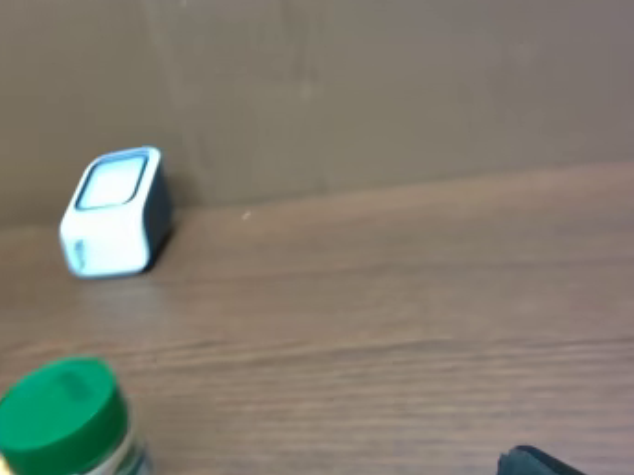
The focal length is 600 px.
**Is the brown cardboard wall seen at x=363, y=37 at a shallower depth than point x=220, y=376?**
No.

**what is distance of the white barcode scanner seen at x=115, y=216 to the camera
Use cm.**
Approximately 54.9 cm.

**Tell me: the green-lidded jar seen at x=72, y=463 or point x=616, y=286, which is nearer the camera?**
The green-lidded jar seen at x=72, y=463.

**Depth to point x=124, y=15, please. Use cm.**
Approximately 60.2 cm.

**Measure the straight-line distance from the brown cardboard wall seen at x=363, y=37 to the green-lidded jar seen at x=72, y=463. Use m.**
Approximately 0.454 m.

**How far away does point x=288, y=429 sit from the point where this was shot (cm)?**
Approximately 35.2 cm.

